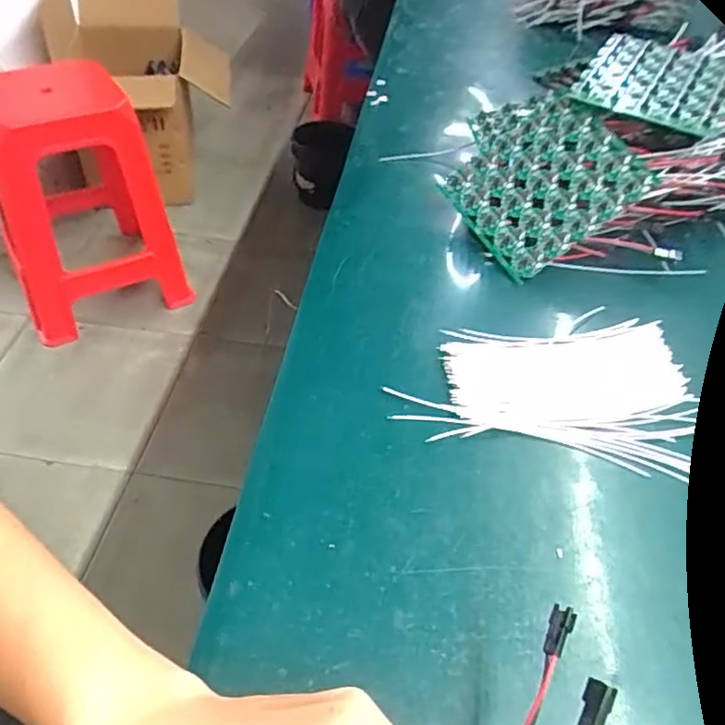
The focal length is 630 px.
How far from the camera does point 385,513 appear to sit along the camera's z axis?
1.035 ft

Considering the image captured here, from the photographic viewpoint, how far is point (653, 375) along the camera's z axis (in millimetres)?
399

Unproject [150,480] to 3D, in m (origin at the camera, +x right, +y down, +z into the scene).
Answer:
(-0.396, 0.221, 1.150)

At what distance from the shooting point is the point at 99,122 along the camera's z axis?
1200 millimetres

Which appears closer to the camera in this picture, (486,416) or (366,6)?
(486,416)

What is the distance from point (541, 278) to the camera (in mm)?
476

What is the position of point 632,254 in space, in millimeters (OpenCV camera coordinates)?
(201, -80, 482)

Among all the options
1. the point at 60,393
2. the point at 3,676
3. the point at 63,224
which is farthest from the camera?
the point at 63,224

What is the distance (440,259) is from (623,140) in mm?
164

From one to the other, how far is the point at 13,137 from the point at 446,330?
1127mm

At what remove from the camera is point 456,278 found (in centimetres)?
46.1

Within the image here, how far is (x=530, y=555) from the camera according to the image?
0.306 metres

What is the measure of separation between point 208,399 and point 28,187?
53.7cm

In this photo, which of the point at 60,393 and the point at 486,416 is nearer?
the point at 486,416

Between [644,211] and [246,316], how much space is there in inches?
42.23

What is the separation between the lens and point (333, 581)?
287 millimetres

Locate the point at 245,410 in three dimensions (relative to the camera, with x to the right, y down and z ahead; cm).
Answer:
(-23.5, 9.7, 124.7)

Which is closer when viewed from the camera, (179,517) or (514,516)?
(514,516)

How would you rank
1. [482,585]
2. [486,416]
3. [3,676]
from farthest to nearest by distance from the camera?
1. [486,416]
2. [482,585]
3. [3,676]

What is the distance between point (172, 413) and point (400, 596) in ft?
3.489

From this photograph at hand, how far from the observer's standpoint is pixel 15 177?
4.010 ft

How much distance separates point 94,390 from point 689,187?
1.210m

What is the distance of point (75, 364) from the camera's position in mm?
1388
